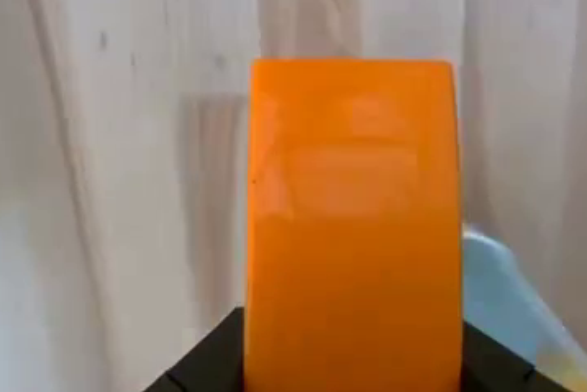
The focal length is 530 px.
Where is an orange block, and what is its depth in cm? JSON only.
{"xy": [354, 246], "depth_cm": 7.0}
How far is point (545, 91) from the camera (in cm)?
22.9
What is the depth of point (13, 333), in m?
0.29
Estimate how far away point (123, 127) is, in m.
0.25
